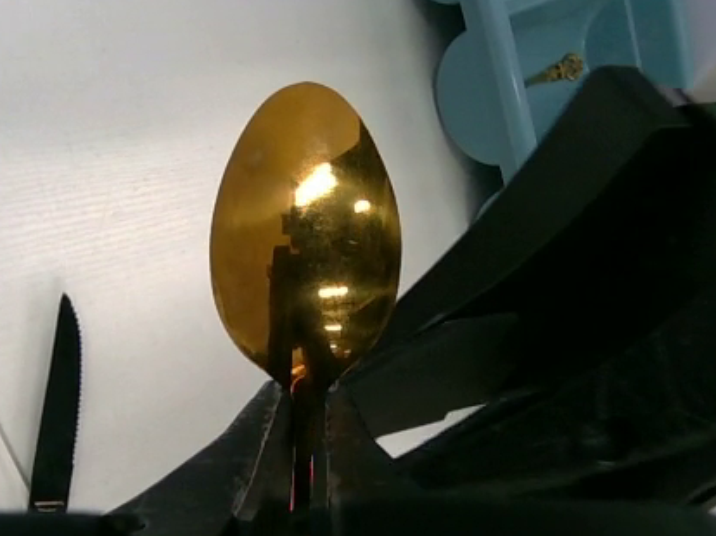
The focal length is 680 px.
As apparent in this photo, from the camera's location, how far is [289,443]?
0.124 metres

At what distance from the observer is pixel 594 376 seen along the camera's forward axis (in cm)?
12.6

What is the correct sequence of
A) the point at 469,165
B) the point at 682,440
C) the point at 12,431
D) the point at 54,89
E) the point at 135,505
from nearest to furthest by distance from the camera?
the point at 135,505, the point at 682,440, the point at 12,431, the point at 54,89, the point at 469,165

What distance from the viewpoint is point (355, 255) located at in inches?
4.81

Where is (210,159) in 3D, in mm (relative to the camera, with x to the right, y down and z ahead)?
(-89, -64, 408)

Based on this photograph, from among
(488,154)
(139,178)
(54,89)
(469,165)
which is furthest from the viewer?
(469,165)

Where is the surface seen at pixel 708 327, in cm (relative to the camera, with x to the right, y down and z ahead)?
(5.9, 1.0, 11.5)

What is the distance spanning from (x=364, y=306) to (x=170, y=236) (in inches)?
11.24

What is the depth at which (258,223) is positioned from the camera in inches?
4.71

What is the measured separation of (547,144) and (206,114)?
299 mm

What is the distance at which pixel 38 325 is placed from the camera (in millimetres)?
335

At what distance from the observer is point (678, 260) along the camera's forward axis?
0.138 m

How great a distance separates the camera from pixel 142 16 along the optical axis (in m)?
0.382

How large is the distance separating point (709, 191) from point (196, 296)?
0.312 m

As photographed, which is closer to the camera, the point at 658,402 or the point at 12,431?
the point at 658,402

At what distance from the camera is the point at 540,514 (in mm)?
34

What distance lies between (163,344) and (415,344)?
10.46 inches

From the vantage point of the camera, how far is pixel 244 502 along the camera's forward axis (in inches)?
3.26

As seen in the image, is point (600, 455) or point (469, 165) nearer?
point (600, 455)

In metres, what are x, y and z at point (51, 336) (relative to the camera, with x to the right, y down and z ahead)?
(-0.158, 0.035, 0.339)

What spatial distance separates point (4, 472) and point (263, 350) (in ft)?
0.870

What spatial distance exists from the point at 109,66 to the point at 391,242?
300 mm

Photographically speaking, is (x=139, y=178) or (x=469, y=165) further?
(x=469, y=165)
